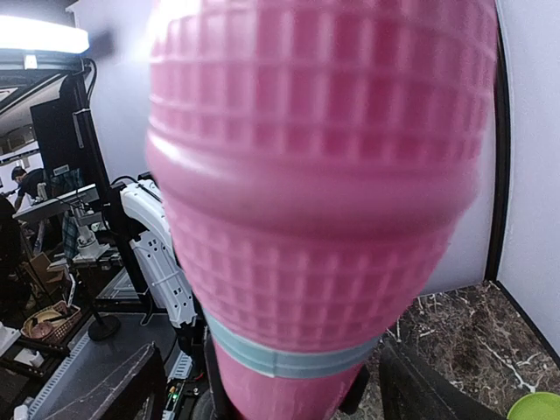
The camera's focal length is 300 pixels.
What's the as-the-crow-flies distance from point (422, 390) to point (17, 267)? Answer in inches. No need to be exact.
123 inches

Distance of point (39, 376) from the lens? Answer in inches. No need to be exact.
Depth: 22 inches.

Let me know the depth of point (423, 354). Answer in inches. No need to be exact.
Approximately 20 inches.

depth from camera for point (49, 274)
Answer in inches. No need to be exact.
Somewhere near 95 inches.

